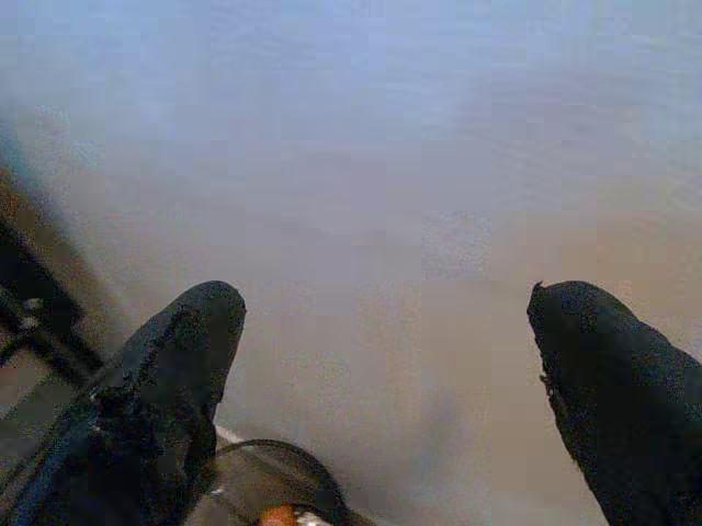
From the lens, the point at (x=625, y=454) is about 7 cm away.
From the lens, the point at (x=657, y=350) is about 7 cm away.
The distance between the lens and the point at (x=592, y=468) is 8 cm.
From where the picture was taken, the point at (x=576, y=380) is about 8 cm away.
